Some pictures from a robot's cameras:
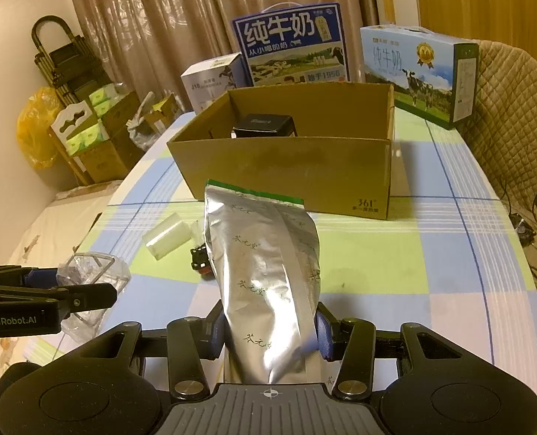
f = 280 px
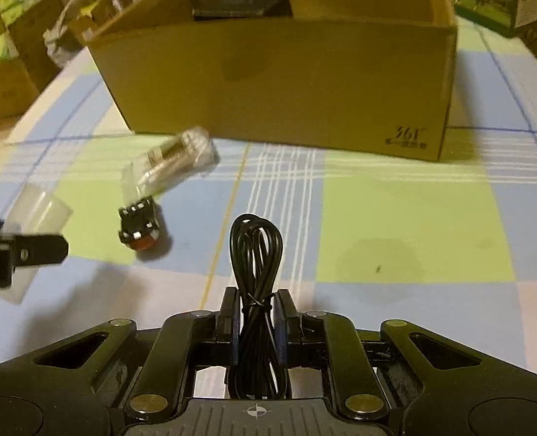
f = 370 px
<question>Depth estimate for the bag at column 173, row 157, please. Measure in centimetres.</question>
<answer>32.8 centimeters</answer>
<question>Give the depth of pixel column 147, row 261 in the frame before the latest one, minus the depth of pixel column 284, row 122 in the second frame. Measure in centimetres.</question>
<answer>10.0 centimeters</answer>
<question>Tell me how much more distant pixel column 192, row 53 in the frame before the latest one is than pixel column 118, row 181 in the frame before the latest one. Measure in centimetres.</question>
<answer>20.5 centimeters</answer>
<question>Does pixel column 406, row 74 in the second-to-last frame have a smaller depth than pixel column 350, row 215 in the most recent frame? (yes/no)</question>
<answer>No</answer>
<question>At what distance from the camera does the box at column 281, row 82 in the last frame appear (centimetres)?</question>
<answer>28.2 centimeters</answer>
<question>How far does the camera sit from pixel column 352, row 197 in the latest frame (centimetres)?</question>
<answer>28.9 centimeters</answer>
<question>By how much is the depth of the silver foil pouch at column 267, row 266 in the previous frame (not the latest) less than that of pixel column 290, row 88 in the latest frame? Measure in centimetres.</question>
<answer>15.3 centimeters</answer>
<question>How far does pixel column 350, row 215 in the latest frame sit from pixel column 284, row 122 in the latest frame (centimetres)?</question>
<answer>10.4 centimeters</answer>
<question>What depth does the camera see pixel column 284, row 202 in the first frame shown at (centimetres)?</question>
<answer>16.1 centimeters</answer>
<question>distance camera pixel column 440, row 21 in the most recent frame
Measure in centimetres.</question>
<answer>26.5 centimeters</answer>
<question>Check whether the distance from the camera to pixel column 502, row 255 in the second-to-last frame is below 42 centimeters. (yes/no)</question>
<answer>Yes</answer>
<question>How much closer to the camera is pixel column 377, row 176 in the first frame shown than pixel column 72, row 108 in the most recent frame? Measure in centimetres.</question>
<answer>15.6 centimeters</answer>
